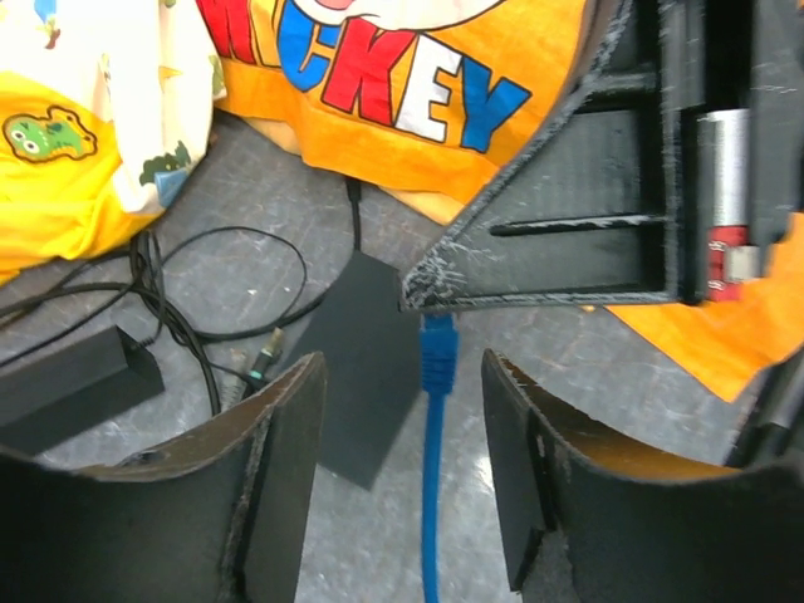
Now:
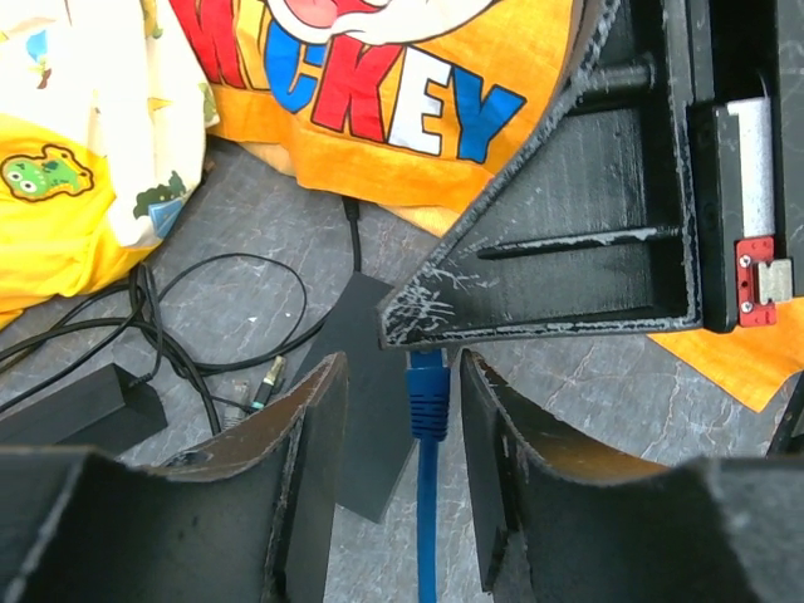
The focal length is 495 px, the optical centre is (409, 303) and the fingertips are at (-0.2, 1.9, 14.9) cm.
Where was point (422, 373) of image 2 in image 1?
[434, 333]
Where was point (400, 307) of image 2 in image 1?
[419, 274]
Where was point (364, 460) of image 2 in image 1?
[359, 430]
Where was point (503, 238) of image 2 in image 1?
[513, 217]
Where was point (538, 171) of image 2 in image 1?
[547, 160]
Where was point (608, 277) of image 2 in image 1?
[602, 256]
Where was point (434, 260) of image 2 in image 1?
[451, 234]
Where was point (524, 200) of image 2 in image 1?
[533, 185]
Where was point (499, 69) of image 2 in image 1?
[507, 62]
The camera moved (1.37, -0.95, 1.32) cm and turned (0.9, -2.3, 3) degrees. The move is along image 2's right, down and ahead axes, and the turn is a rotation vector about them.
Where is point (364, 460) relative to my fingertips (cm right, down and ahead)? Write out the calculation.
In image 1: (359, 430)
Lens distortion: small
With the camera's turn undone = (359, 430) rotated by (-0.9, 2.3, -3) degrees = (386, 440)
Parallax in x = 386 - 364 = 22 px
Pixels from centre = 386 - 409 = -23 px
Depth = (focal length * move right - pixels from centre * move ahead) / parallax = (495 * 1.37 - (-23) * 1.32) / 22 = (678.15 - (-30.36)) / 22 = 708.51 / 22 = 32.2 cm
Right of the camera = (x - centre x) * depth / focal length = (364 - 409) * 32.2 / 495 = -2.9 cm
Down from the camera = (y - centre y) * depth / focal length = (460 - 303) * 32.2 / 495 = 10.2 cm
Offset = (right, down, depth) - fingertips = (-2.9, 10.2, 32.2) - (-0.2, 1.9, 14.9) = (-2.7, 8.3, 17.3) cm
Between the fingers? no
